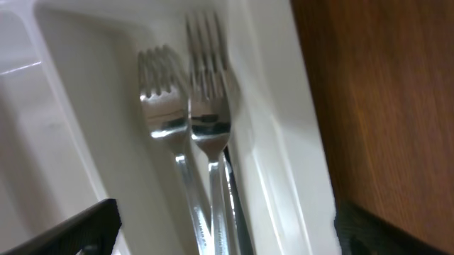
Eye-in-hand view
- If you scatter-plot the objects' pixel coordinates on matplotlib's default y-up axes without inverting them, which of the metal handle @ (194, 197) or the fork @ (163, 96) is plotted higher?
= the metal handle
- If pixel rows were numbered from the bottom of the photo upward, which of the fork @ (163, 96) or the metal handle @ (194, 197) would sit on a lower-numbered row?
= the metal handle
